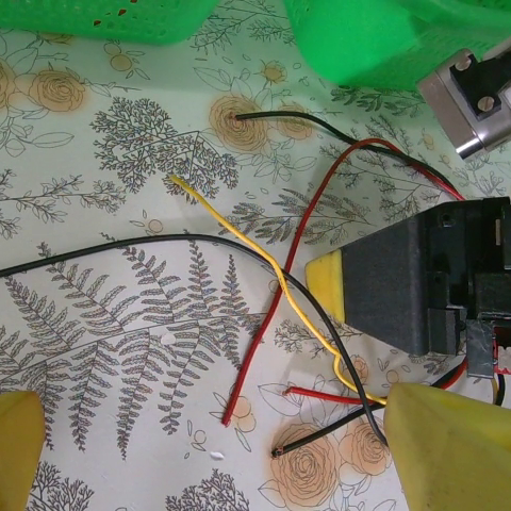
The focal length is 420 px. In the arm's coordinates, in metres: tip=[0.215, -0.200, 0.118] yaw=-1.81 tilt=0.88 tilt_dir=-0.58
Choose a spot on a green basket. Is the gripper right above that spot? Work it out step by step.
Green basket: pixel (155, 21)
Where the gripper would land: (126, 411)
Error right in the image ≈ -0.002 m
Error up in the image ≈ 0.195 m
Image right, in the arm's axes = (cos(yaw), sin(yaw)) = (cos(-1.81), sin(-1.81)) = (-0.237, -0.972)
Image up, in the arm's axes = (-sin(yaw), cos(yaw)) = (0.972, -0.237)
Move = error right × image right + error up × image up = -0.002 × (-0.237, -0.972) + 0.195 × (0.972, -0.237) = (0.190, -0.044) m
Target = tip + move = (0.215, -0.200) + (0.190, -0.044) = (0.405, -0.244) m
Length of the move = √(0.190² + (-0.044)²) = 0.195 m
Lined up (within 0.02 m)? 0.195 ≥ 0.02, so no
